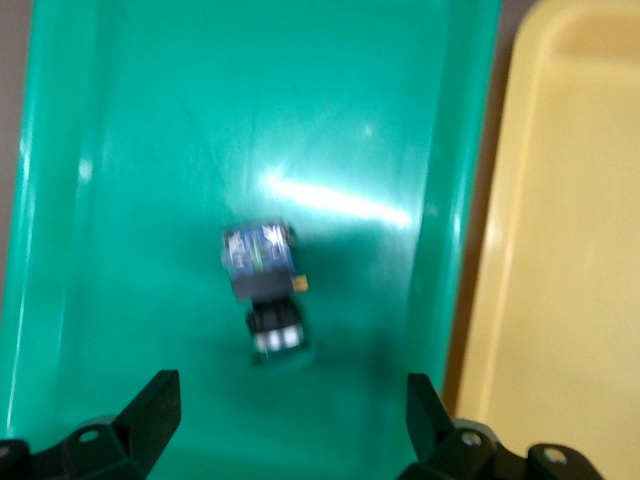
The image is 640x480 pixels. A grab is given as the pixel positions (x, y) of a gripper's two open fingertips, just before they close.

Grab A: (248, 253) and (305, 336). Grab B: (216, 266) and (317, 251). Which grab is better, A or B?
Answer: B

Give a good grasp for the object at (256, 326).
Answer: [[228, 303], [327, 287]]

